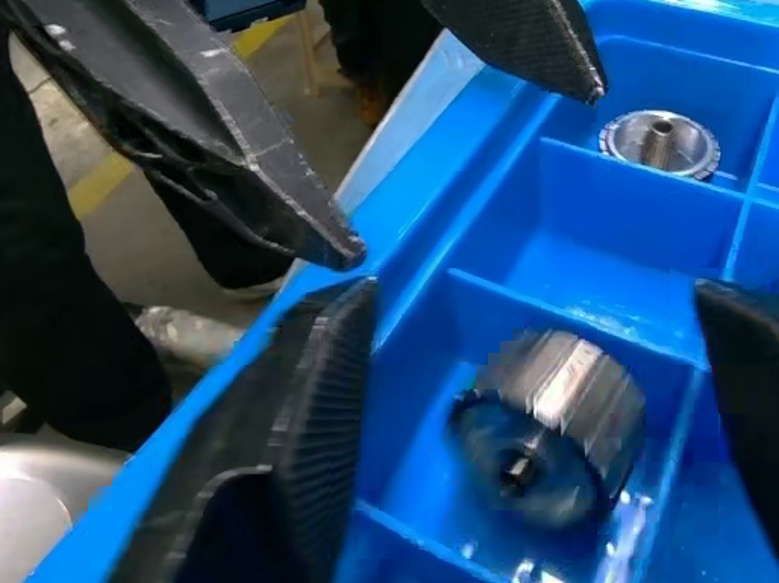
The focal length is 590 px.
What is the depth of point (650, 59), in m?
0.189
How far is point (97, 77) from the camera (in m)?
0.083
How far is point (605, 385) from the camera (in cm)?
11.6
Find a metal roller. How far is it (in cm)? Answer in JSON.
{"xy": [547, 424], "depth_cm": 10.9}
